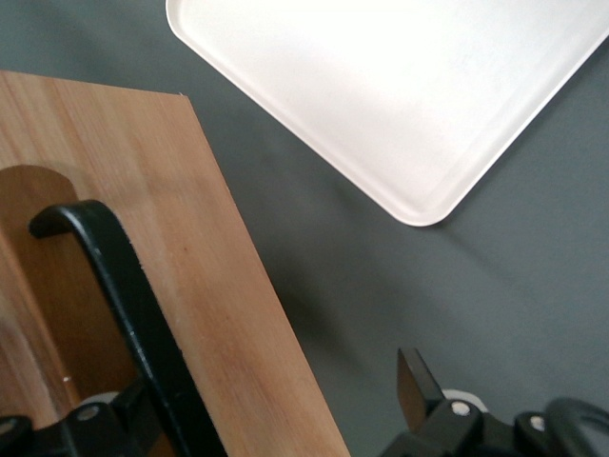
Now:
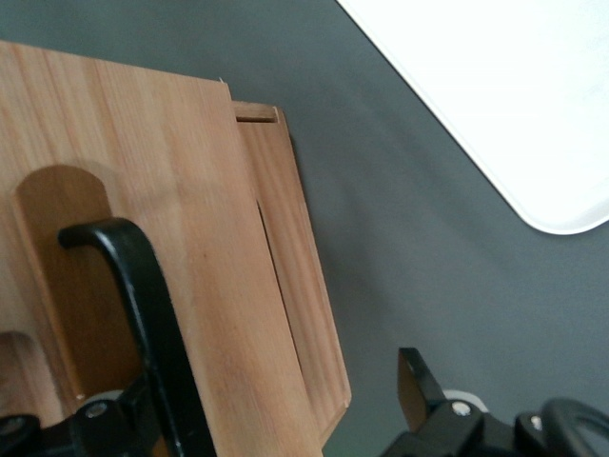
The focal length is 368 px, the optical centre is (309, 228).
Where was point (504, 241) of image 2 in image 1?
[392, 240]
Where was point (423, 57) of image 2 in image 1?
[292, 103]
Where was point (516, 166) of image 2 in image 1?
[382, 175]
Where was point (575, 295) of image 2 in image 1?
[458, 275]
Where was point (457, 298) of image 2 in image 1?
[371, 299]
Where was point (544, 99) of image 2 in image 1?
[386, 117]
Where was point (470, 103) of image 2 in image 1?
[335, 131]
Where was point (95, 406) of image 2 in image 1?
on the gripper
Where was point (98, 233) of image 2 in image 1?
moved
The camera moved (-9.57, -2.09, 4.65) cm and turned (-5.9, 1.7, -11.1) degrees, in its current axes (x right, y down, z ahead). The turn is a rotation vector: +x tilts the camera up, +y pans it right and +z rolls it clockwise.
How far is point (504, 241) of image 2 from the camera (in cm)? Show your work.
Match in image 1: (392, 240)
Lens distortion: small
Without the rotation = (392, 240) rotated by (5.9, -1.7, 11.1) degrees = (380, 217)
Shift in x = 380 - 504 = -124 px
Pixels from centre = 380 - 309 = 71 px
Depth = (focal length * move right - pixels from centre * move ahead) / shift = (368 * (-9.57) - 71 * 4.65) / (-124) = (-3521.76 - 330.15) / (-124) = -3851.91 / (-124) = 31.1 cm
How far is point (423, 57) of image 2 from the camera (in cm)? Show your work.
Match in image 1: (292, 103)
Lens distortion: small
Without the rotation = (292, 103) rotated by (5.9, -1.7, 11.1) degrees = (309, 57)
Shift in x = 309 - 423 = -114 px
Pixels from centre = 309 - 309 = 0 px
Depth = (focal length * move right - pixels from centre * move ahead) / shift = (368 * (-9.57) - 0 * 4.65) / (-114) = (-3521.76 - 0) / (-114) = -3521.76 / (-114) = 30.9 cm
